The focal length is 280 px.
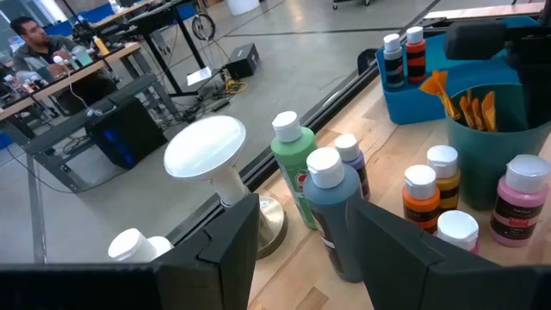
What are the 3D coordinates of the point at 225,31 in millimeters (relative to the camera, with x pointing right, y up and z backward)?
(-958, 2291, -5043)

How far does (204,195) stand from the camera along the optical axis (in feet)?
6.157

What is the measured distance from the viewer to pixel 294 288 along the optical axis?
31.9 centimetres

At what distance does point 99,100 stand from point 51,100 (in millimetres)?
418

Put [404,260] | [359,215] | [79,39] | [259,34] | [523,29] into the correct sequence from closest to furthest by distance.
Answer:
[404,260]
[359,215]
[523,29]
[79,39]
[259,34]

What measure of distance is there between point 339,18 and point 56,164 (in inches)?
142.69

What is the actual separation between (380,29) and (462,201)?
10.495ft

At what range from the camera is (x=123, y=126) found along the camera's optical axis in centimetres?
232.8

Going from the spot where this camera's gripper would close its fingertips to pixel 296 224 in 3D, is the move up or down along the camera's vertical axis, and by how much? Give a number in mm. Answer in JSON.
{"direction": "down", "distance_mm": 73}

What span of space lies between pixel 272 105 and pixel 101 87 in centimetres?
161.1

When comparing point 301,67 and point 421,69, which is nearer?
point 421,69

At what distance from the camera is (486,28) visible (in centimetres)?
22.3

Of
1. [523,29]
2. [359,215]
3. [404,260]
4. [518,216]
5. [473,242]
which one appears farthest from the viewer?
[518,216]

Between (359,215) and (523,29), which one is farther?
(523,29)

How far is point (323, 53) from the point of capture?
9.945 ft

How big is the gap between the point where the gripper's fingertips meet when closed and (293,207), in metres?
0.308

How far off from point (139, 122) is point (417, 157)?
2.480 m

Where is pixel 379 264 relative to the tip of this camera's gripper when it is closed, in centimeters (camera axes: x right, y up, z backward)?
(1.9, -1.2, 3.0)

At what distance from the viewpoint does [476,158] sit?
262 millimetres

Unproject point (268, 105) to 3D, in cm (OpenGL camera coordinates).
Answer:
(-8.9, 47.5, -254.9)

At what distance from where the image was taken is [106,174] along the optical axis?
2574 mm

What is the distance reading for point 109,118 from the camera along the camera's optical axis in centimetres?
223.7

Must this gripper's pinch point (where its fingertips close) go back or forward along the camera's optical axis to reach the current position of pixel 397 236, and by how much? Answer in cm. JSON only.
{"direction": "back", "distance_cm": 3.9}

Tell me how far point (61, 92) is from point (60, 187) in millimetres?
928

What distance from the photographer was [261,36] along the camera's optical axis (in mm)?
4278

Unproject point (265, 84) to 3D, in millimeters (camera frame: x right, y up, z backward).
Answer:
(-129, 760, -2913)

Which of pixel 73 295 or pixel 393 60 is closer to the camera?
pixel 73 295
